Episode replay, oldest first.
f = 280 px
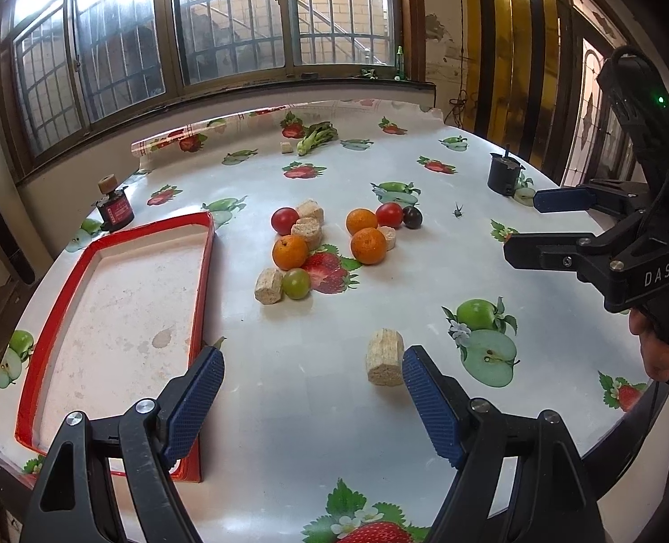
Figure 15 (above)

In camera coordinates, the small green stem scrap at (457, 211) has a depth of 36 centimetres.
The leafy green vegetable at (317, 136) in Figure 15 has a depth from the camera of 56 centimetres.
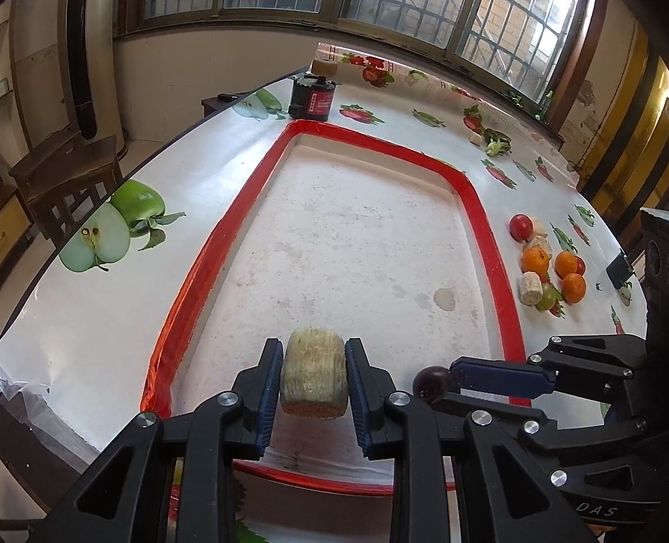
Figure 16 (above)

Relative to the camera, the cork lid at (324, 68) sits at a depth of 28 centimetres.
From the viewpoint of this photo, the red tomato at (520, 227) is 27 centimetres away.
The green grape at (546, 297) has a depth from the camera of 21 centimetres.
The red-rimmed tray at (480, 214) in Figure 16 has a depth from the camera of 25 centimetres.
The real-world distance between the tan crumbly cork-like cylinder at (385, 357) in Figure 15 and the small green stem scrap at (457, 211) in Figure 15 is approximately 27 centimetres.
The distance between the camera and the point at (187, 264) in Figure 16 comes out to 16 centimetres.
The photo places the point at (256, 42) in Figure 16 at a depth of 101 centimetres.
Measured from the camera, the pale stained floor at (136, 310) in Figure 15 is 23 centimetres away.
